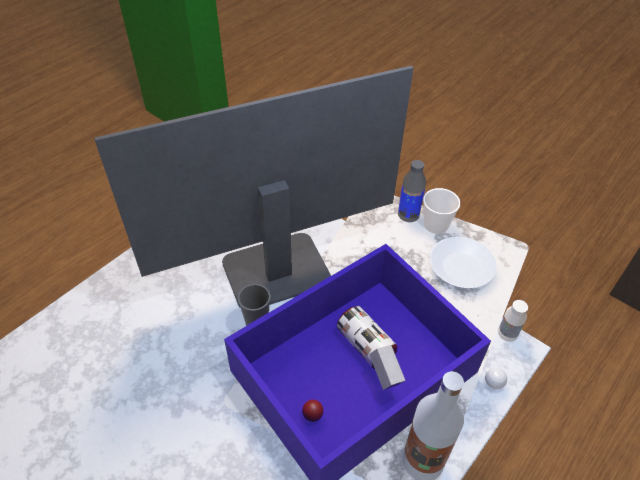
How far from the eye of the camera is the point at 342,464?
1013 millimetres

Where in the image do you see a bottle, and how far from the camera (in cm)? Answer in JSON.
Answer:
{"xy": [412, 193], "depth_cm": 140.2}

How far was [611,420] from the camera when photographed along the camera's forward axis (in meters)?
2.136

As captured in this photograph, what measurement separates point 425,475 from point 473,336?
0.885 feet

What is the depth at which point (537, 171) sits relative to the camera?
3.011 metres

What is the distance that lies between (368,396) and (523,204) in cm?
196.5

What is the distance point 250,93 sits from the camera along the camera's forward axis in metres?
3.417

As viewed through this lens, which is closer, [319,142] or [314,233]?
[319,142]

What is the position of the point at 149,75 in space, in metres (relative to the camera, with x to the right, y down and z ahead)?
(-0.871, -0.840, 3.039)

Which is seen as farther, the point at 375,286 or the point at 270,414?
the point at 375,286

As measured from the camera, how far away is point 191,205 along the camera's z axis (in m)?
1.116

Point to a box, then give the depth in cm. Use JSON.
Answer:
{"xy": [387, 367], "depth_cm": 110.2}

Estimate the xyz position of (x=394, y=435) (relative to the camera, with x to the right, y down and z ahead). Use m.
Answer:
(0.139, 0.364, 1.107)

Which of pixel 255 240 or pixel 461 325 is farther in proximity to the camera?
pixel 255 240

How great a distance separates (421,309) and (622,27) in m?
3.618

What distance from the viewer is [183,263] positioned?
1.222 m

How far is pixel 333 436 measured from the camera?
3.637 feet

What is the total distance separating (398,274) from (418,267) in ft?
0.440

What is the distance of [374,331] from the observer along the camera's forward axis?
1184 millimetres
